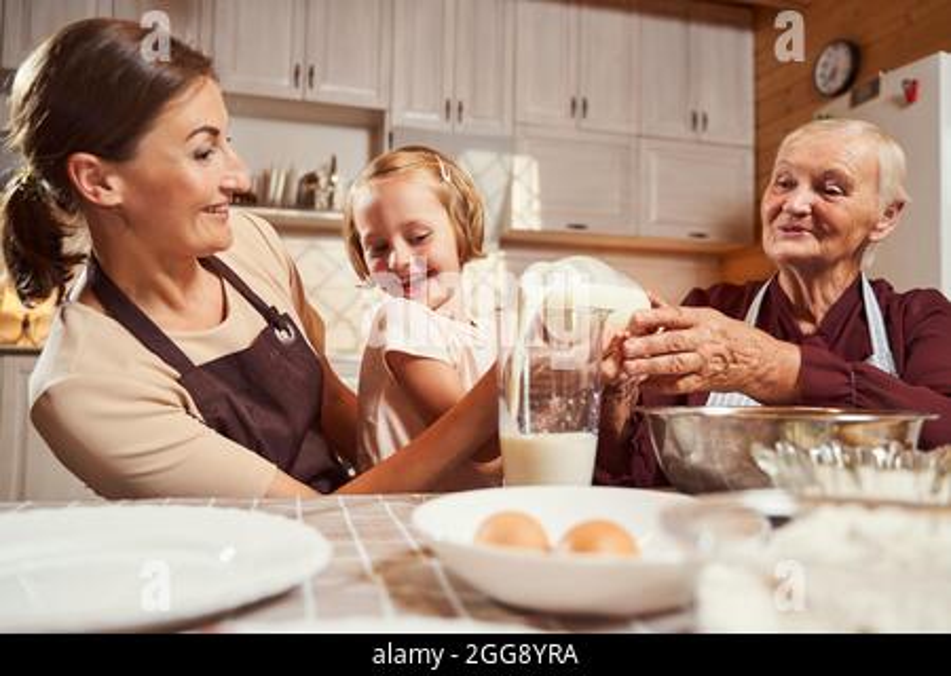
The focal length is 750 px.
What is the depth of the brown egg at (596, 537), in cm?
40.1
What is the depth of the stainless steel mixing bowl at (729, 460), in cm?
60.0
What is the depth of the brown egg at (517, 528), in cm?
42.0
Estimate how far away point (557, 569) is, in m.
0.339
